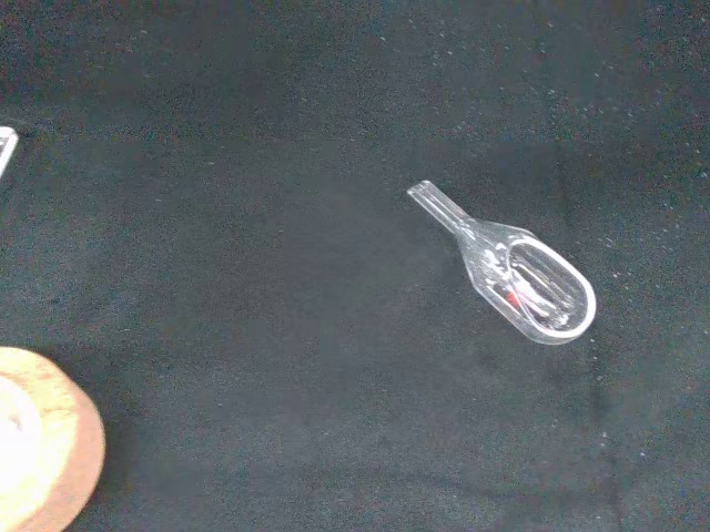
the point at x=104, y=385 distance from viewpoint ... 30.4cm.
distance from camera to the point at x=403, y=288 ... 32.0cm.
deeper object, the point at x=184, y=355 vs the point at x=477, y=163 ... The point at x=477, y=163.
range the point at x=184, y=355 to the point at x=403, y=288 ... 10.5cm.
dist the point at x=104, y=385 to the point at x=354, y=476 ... 11.9cm.
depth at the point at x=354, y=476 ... 27.8cm.
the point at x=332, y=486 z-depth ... 27.6cm.
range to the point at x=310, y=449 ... 28.4cm.
